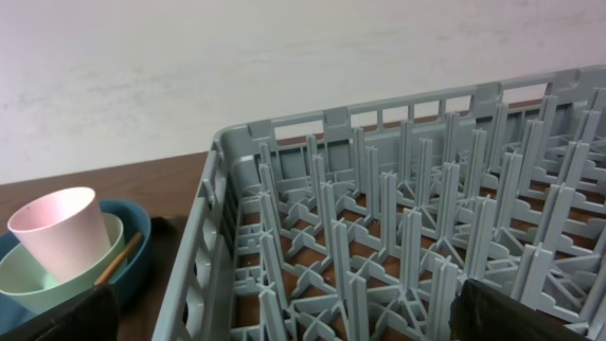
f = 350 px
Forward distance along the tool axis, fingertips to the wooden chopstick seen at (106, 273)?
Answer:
The wooden chopstick seen at (106, 273) is 0.176 m ahead.
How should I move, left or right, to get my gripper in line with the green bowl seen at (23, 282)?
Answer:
Left, judging by the image.
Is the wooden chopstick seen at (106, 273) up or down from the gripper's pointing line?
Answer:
In the gripper's own frame, the vertical direction toward the wooden chopstick seen at (106, 273) is down.
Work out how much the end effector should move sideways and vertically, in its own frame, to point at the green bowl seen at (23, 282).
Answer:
In gripper coordinates, pointing the fingers straight at the green bowl seen at (23, 282) calls for a shift of 0.258 m to the left and 0.158 m down.
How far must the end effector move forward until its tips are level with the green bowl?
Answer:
Approximately 0.196 m.
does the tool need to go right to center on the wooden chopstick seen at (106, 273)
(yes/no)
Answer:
No
